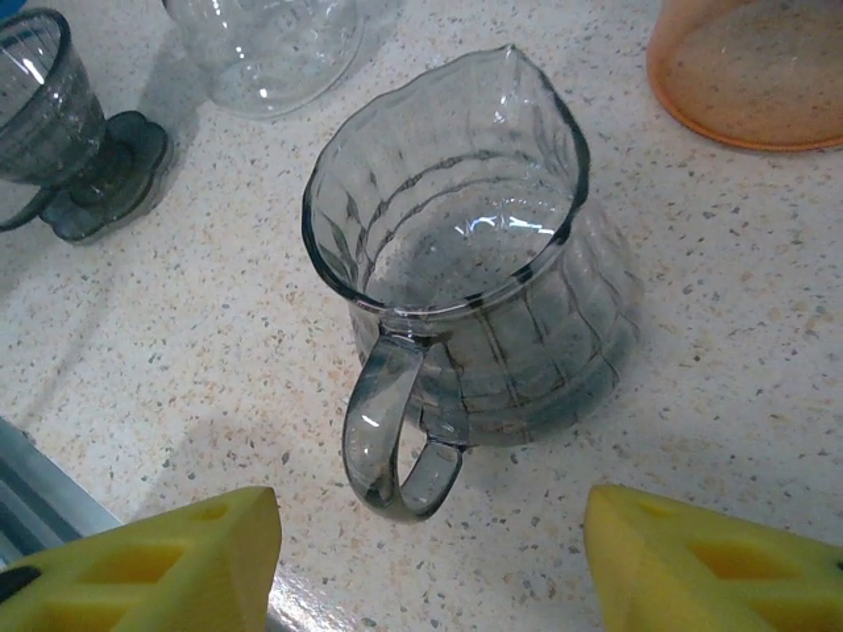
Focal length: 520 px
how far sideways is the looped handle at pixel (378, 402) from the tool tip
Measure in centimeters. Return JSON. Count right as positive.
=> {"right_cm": -1.2}
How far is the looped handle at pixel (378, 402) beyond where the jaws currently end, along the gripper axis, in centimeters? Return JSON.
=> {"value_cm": 3.6}
